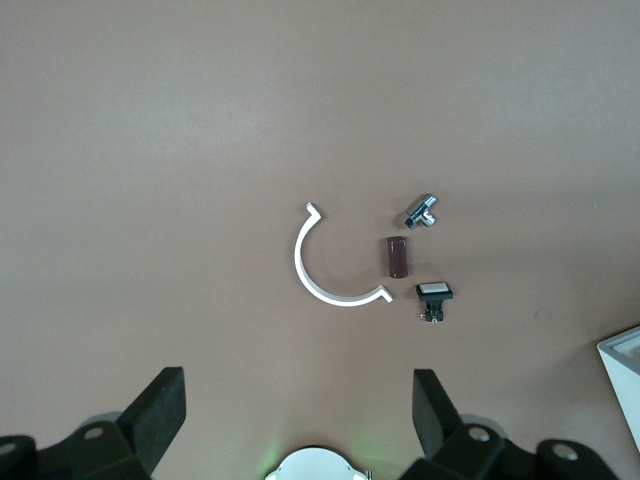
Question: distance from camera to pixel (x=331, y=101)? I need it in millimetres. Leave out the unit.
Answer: 568

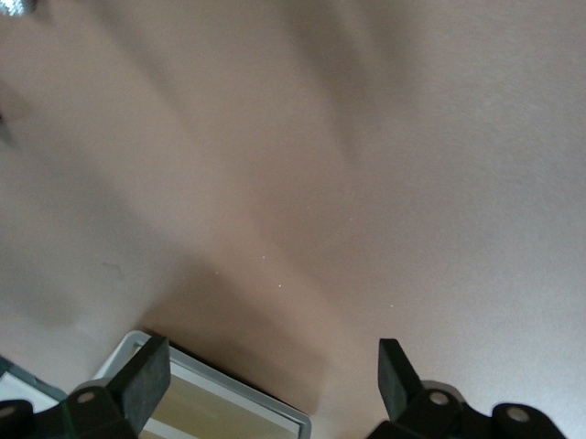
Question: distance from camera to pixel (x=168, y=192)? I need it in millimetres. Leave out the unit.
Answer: 268

